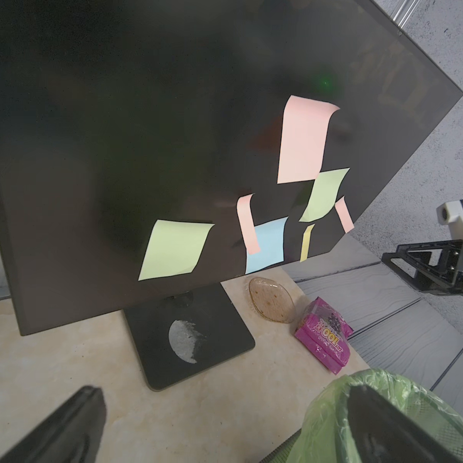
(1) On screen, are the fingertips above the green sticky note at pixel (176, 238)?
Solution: No.
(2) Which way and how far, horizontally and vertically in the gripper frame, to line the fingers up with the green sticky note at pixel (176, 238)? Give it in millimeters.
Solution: The alignment correction needed for the green sticky note at pixel (176, 238) in the gripper's own frame is 43 millimeters to the left and 43 millimeters down.
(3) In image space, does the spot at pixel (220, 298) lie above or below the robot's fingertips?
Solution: The spot at pixel (220, 298) appears above the robot's fingertips in the image.
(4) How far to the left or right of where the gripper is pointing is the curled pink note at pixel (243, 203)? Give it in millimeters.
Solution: Roughly 35 millimeters to the right for the curled pink note at pixel (243, 203).
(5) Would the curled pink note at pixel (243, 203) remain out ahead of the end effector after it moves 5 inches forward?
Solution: Yes.
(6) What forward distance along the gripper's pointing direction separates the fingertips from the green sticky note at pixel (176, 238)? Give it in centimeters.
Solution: 20.0 centimeters ahead.
